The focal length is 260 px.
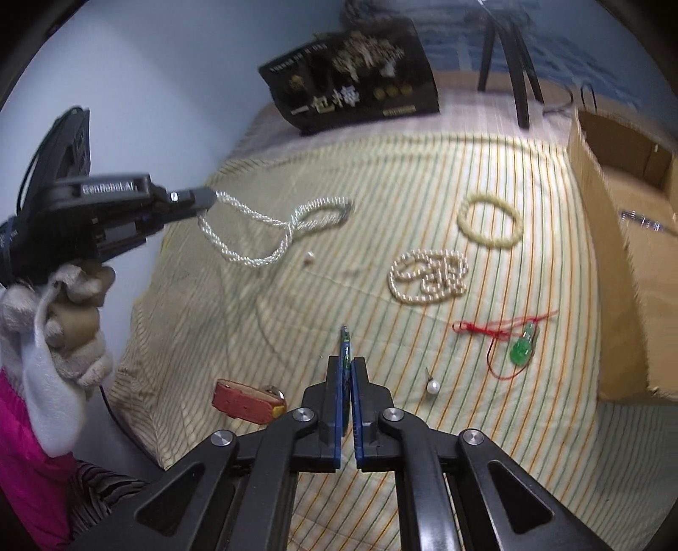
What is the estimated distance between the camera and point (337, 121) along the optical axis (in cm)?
33.4

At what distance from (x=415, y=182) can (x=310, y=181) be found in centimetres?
13.2

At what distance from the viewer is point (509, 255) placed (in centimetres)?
17.0

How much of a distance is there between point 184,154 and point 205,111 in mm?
111

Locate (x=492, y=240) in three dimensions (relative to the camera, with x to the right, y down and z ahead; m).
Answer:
(0.120, -0.042, 0.179)

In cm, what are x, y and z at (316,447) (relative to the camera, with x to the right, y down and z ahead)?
(-0.7, 4.4, 6.5)

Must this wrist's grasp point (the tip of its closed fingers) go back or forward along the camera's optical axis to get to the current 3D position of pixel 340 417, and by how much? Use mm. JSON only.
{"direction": "back", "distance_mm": 52}

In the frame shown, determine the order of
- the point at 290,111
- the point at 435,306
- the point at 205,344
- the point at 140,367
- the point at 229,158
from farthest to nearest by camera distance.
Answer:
the point at 229,158
the point at 290,111
the point at 140,367
the point at 205,344
the point at 435,306

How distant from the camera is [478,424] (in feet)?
0.44

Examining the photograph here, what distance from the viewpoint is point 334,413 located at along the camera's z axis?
7.9cm

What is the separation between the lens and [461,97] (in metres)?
0.28

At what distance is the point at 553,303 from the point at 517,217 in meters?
0.08

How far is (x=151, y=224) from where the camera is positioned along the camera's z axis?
16.6cm

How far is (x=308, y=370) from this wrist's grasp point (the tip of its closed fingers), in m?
0.08

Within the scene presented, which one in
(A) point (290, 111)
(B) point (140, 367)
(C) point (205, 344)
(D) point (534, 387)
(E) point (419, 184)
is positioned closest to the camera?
(D) point (534, 387)

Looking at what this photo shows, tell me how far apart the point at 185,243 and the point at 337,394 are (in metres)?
0.40

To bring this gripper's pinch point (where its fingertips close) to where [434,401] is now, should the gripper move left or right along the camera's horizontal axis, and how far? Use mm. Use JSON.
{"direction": "right", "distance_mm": 61}

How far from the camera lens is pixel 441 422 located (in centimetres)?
14.6

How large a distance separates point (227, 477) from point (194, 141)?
0.56 meters

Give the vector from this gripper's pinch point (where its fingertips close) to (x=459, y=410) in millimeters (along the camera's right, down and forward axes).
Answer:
(76, 39, 16)

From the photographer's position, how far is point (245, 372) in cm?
22.5

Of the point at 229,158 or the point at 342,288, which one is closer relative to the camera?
the point at 342,288

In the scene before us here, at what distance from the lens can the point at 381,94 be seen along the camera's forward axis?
0.28 m

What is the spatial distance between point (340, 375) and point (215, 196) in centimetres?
17.4

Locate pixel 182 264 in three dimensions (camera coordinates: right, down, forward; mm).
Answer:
(-243, -45, 347)

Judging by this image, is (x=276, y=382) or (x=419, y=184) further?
(x=419, y=184)

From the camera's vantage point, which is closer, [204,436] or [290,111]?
[204,436]
